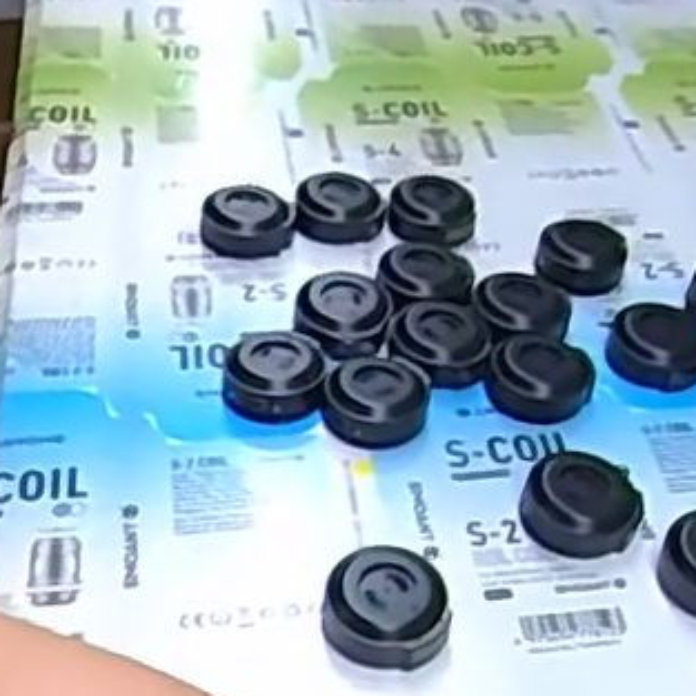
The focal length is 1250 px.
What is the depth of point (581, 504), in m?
0.33
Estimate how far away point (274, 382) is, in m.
0.36
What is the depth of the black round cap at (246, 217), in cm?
42.0
